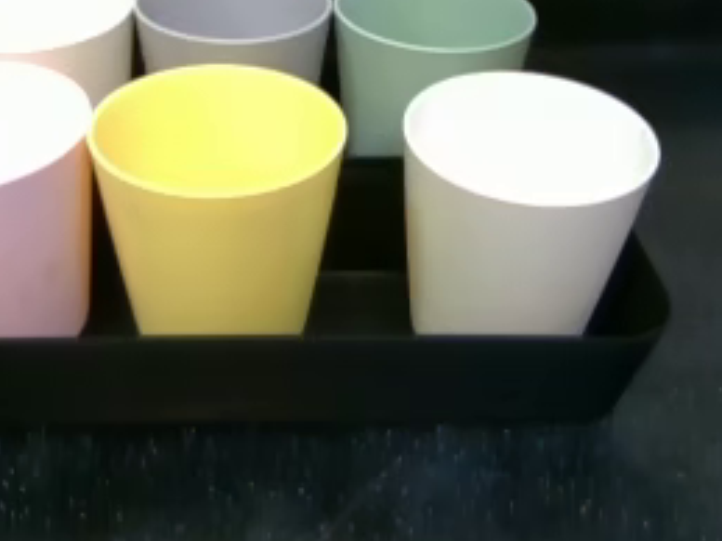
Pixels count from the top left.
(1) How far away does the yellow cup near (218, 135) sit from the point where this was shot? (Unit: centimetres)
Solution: 29.9
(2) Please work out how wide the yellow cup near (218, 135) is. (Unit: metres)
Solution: 0.065
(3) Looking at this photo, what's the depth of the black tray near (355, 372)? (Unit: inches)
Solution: 10.8
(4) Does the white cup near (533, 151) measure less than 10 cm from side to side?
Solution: yes
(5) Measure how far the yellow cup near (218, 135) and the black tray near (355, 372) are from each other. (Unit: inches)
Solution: 3.5
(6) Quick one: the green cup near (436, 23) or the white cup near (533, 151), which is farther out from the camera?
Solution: green cup
